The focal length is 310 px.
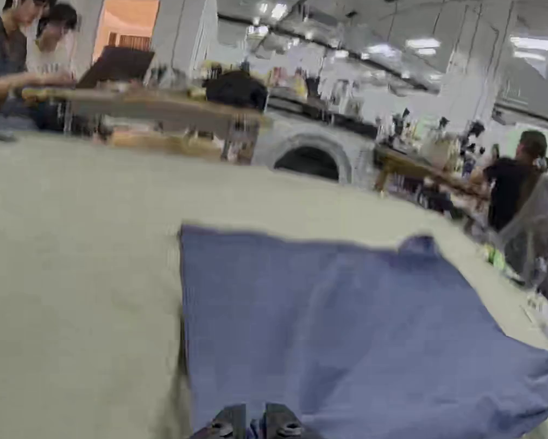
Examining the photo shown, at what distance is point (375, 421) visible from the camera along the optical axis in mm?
229

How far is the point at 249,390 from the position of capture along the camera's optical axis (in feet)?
0.767

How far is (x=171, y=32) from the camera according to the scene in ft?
16.508

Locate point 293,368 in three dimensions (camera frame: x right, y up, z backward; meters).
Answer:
(0.021, -0.141, -0.272)

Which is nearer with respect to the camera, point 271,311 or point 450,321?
point 271,311

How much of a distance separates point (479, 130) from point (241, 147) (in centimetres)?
404.1

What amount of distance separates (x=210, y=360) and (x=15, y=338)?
188mm

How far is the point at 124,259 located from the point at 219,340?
0.175 m

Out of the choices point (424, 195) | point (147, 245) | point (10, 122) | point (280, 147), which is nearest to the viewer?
point (147, 245)

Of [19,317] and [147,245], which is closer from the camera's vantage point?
[19,317]

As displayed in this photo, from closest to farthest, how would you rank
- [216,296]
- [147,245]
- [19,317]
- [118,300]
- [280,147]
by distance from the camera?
1. [19,317]
2. [118,300]
3. [216,296]
4. [147,245]
5. [280,147]

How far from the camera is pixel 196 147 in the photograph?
1.593 m

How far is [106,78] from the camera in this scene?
3.540 ft

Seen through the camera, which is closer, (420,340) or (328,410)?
(328,410)

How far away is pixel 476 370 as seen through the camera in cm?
34.5

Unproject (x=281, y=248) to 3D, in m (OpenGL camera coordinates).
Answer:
(0.012, -0.046, -0.498)

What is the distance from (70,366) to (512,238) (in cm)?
173.7

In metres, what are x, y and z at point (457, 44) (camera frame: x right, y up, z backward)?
(4.110, 4.090, -5.608)

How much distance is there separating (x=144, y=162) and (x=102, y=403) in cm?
72.7

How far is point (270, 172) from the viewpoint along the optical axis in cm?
107.9

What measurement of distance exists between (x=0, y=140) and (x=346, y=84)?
154.9 cm

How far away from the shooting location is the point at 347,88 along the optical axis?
152.9 centimetres

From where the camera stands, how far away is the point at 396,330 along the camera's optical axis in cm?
39.0
